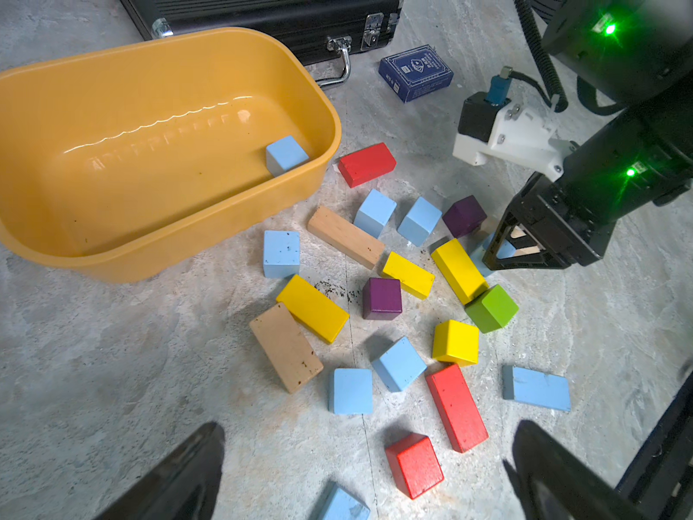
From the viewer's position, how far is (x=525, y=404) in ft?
0.871

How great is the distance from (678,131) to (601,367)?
0.824 feet

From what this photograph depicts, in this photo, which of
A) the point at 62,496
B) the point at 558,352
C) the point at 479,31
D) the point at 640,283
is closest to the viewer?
the point at 62,496

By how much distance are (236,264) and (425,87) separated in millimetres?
325

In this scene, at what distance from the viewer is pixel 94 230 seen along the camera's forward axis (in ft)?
0.848

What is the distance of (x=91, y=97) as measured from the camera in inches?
10.27

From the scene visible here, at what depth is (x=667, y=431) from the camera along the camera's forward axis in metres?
0.278

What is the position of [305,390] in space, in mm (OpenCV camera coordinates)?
(-33, 100, 241)

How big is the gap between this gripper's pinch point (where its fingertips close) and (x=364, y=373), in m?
0.133

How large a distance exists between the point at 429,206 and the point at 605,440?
0.910 feet

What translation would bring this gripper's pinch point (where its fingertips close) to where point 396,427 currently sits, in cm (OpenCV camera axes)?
(3.5, 8.0, 14.7)

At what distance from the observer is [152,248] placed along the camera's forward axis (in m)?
0.208

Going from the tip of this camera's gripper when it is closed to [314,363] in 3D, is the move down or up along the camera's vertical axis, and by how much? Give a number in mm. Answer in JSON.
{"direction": "down", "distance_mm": 21}

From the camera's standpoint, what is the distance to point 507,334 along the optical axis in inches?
11.42

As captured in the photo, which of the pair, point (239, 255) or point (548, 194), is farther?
point (239, 255)

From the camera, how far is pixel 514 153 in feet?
0.727

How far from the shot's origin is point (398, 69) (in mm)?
383

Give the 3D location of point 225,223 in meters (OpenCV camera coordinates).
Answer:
(-0.095, -0.026, 0.238)

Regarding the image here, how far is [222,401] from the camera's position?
22.9 centimetres

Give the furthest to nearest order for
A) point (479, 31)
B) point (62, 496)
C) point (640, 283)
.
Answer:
point (479, 31)
point (640, 283)
point (62, 496)

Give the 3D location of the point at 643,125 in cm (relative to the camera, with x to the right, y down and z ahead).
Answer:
(17.2, -7.3, 15.7)

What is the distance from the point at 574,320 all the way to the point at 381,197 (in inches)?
10.06

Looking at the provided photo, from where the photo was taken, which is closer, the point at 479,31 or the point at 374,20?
the point at 374,20

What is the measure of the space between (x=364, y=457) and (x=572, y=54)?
11.02 inches

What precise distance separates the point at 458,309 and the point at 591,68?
0.205m

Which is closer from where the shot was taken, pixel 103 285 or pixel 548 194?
pixel 548 194

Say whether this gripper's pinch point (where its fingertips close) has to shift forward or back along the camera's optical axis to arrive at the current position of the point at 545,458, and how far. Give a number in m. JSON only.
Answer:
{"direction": "back", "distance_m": 0.022}
